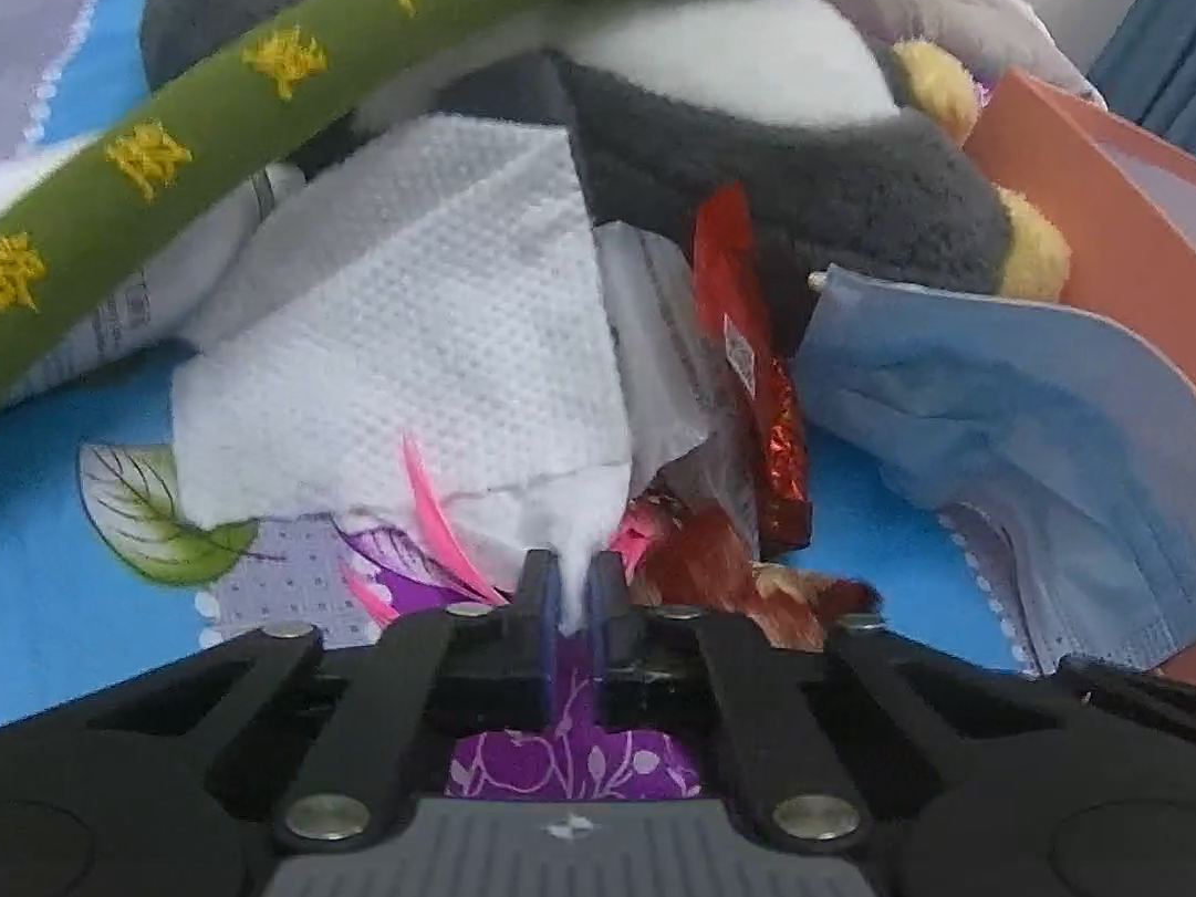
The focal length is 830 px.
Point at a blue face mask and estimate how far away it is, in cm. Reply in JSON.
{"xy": [1041, 437], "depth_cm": 23.0}
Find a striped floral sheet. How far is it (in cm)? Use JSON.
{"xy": [23, 570], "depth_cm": 15.2}
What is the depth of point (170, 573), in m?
0.17
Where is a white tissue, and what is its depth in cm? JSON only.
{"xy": [422, 337], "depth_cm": 20.9}
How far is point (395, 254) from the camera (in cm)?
21.1
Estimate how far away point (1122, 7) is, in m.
1.81
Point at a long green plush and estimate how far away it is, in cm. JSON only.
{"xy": [222, 127], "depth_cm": 15.8}
